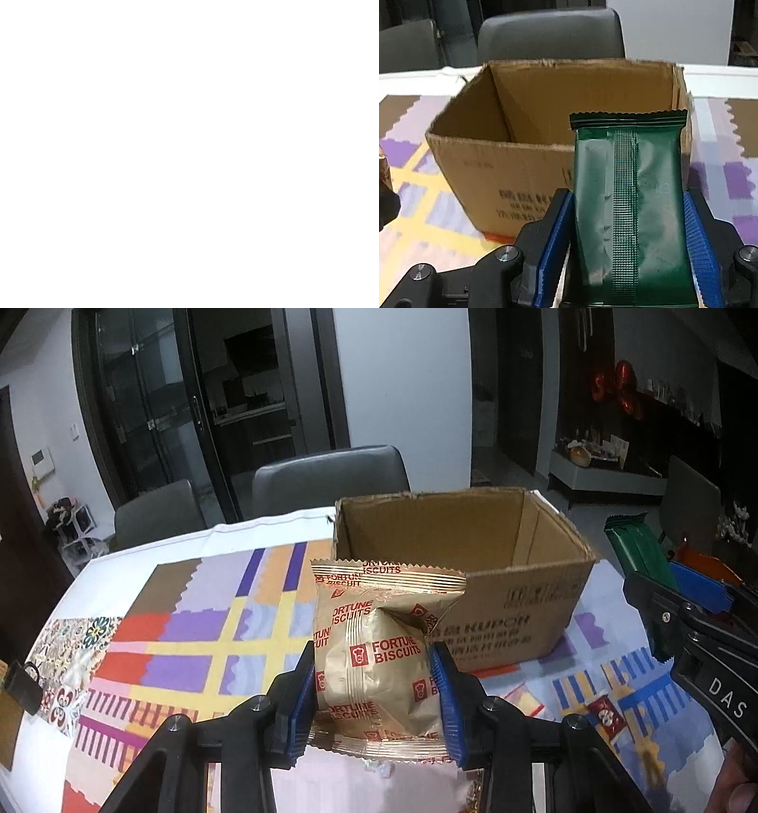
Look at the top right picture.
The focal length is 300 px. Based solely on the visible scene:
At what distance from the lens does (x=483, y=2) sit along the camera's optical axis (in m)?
1.54

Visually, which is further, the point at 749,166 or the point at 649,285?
the point at 749,166

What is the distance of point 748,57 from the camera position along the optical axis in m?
1.55

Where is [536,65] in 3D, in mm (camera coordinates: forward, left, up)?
(344, 39, 101)

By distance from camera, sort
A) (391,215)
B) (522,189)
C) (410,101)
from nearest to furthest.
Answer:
1. (391,215)
2. (522,189)
3. (410,101)

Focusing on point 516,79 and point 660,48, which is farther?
point 660,48

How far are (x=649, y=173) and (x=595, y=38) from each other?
0.61 metres

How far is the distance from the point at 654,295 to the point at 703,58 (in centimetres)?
145.6

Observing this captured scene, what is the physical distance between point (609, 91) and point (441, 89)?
1.660 ft

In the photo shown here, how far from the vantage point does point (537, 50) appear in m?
0.71

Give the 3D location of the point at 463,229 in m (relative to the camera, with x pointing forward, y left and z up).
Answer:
(0.371, 0.138, -0.099)

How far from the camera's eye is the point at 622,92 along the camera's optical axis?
0.34 metres

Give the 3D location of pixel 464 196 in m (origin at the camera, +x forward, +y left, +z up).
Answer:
(0.305, 0.110, -0.046)

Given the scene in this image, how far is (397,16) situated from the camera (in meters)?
1.71

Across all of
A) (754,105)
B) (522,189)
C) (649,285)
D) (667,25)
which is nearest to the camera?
(649,285)

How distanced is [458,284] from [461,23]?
6.180ft

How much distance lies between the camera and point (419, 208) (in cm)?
40.6

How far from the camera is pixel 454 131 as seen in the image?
0.31 m

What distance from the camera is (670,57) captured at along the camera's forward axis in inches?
53.45

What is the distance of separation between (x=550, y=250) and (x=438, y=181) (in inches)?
16.12

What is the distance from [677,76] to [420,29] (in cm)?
89.0

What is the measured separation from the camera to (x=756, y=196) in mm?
326

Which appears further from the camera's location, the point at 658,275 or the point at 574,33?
the point at 574,33
